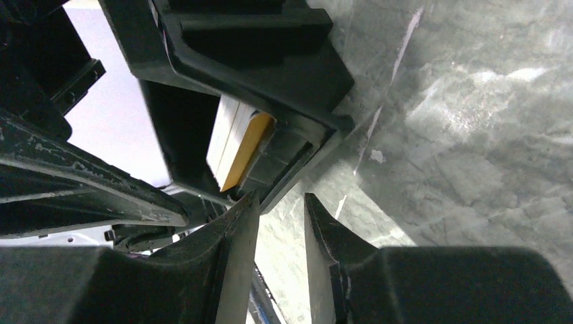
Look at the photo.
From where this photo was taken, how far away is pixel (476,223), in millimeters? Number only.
104

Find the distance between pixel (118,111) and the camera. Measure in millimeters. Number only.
604

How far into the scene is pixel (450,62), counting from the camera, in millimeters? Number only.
98

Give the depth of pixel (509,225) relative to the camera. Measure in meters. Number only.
0.095

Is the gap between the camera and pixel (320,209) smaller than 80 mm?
No.

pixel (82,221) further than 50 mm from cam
Yes.

